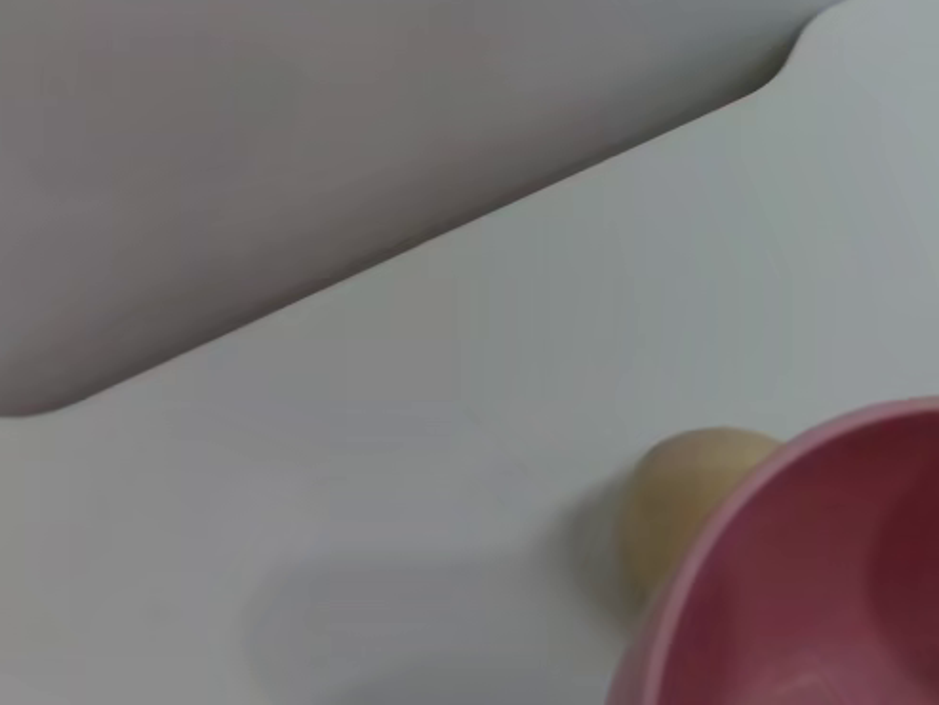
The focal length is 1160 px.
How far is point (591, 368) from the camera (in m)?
0.40
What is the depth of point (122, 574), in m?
0.37
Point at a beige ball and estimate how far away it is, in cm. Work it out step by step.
Position in the image: (677, 502)
Opposite edges: (619, 560), (731, 427)
Span in pixels = sqrt((731 - 619)**2 + (560 - 427)**2) = 174 px
Real span ~ 5.0 cm
Depth = focal length * real span / span in pixels = 1160 * 5.0 / 174 = 33.3 cm
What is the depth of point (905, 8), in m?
0.51
